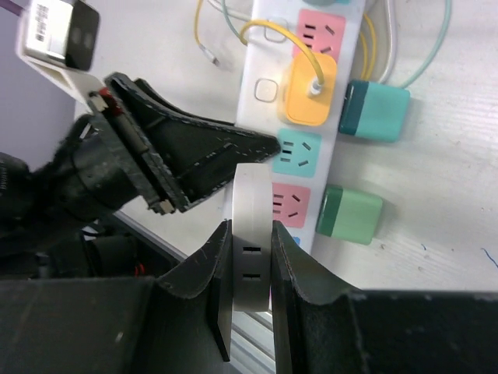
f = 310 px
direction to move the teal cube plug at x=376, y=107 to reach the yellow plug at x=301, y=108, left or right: left
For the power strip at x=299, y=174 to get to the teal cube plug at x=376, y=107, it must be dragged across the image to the right.
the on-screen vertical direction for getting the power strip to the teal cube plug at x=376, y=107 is up
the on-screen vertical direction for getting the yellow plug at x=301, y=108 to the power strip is down
